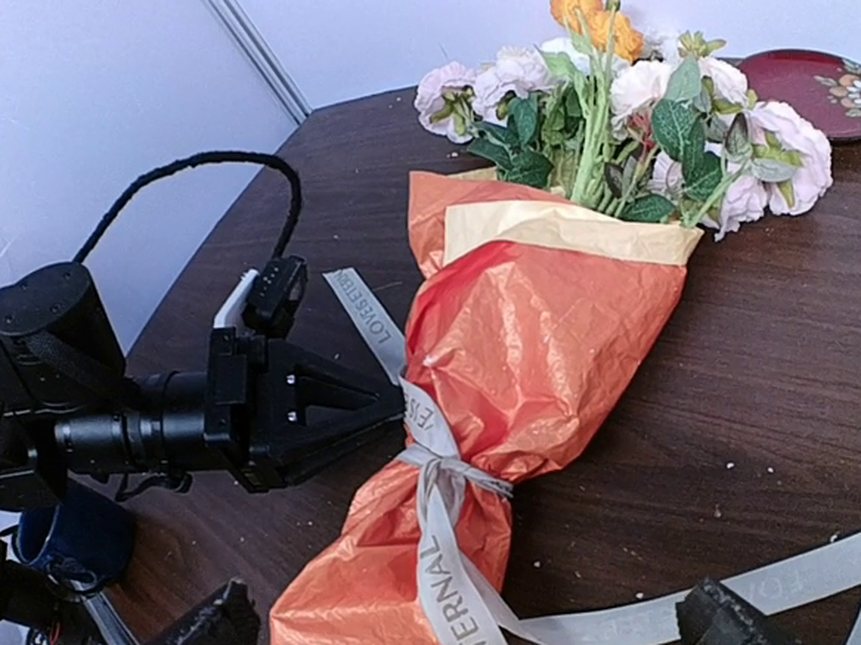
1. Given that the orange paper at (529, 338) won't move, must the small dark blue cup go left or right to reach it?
Right
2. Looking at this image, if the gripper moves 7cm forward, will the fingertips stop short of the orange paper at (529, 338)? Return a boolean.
True
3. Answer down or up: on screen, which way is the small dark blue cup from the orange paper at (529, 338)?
Down
